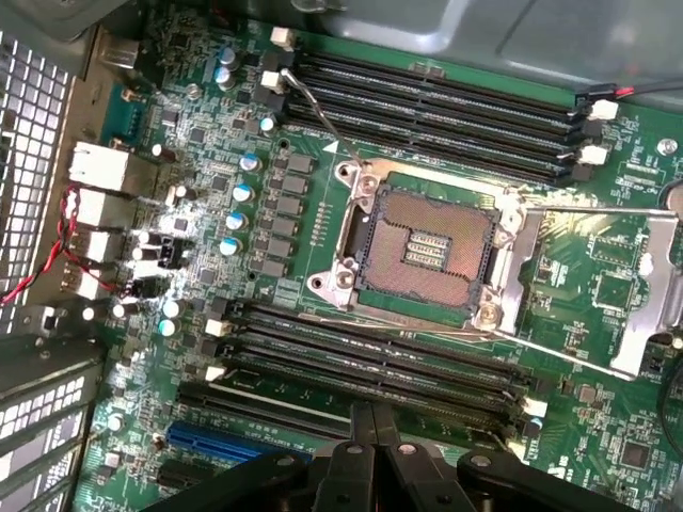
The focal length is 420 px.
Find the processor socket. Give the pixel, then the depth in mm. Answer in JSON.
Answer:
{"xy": [423, 250], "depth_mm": 204}

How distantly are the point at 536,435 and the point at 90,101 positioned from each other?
0.249 m

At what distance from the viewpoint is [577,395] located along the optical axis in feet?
0.660

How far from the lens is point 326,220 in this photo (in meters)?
0.206

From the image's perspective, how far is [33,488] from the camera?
184 millimetres

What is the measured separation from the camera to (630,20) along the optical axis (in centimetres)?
14.7

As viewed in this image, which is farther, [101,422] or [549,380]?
[101,422]

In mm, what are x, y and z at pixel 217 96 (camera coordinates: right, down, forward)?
(-62, -82, 208)

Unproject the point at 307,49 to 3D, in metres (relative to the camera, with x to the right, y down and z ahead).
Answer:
(-0.016, -0.102, 0.202)

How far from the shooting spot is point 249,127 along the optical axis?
0.205m

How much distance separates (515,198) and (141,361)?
0.660 ft

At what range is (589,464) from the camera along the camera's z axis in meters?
0.201

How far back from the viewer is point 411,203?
202mm

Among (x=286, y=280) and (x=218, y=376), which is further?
(x=286, y=280)

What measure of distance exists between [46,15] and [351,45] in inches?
4.90

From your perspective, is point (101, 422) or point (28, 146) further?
point (101, 422)

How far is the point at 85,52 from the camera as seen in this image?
0.176m

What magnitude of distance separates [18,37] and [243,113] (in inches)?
3.51
